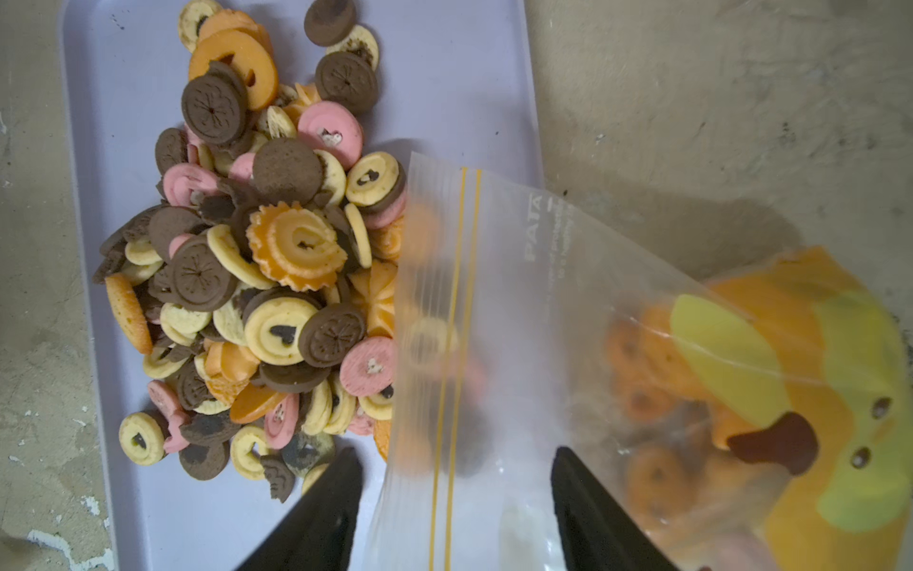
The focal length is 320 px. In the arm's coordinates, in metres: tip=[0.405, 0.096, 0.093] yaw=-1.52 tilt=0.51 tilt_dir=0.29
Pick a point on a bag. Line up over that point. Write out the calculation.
Bag: pixel (727, 395)
Where the gripper would land: (475, 390)
Offset right in the image ≈ 0.097 m
Offset up in the image ≈ 0.013 m
Image right, in the arm's axes = (cos(yaw), sin(yaw)) = (cos(-1.52), sin(-1.52)) = (0.051, -0.999)
Image up, in the arm's axes = (-sin(yaw), cos(yaw)) = (0.999, 0.051)
Move = offset right * image right + offset up * image up = 0.097 * (0.051, -0.999) + 0.013 * (0.999, 0.051) = (0.018, -0.096) m
New position = tip + move = (0.405, 0.096) + (0.018, -0.096) = (0.423, 0.000) m
Length of the move = sqrt(0.018^2 + (-0.096)^2) = 0.098 m
Lined up before the move (within 0.02 m)? 0.098 >= 0.02, so no
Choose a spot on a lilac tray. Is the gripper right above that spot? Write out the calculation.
Lilac tray: pixel (454, 110)
Where the gripper would land: (475, 390)
Offset right in the image ≈ -0.011 m
Offset up in the image ≈ 0.139 m
Image right, in the arm's axes = (cos(yaw), sin(yaw)) = (cos(-1.52), sin(-1.52)) = (0.051, -0.999)
Image up, in the arm's axes = (-sin(yaw), cos(yaw)) = (0.999, 0.051)
Move = offset right * image right + offset up * image up = -0.011 * (0.051, -0.999) + 0.139 * (0.999, 0.051) = (0.138, 0.018) m
New position = tip + move = (0.405, 0.096) + (0.138, 0.018) = (0.543, 0.114) m
Length of the move = sqrt(0.138^2 + 0.018^2) = 0.139 m
Lined up (within 0.02 m)? 0.139 >= 0.02, so no
